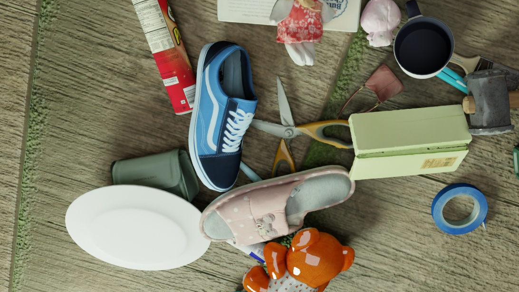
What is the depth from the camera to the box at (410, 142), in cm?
69.0
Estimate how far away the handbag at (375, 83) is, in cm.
70.3
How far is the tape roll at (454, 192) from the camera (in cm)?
75.9
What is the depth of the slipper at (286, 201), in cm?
72.8
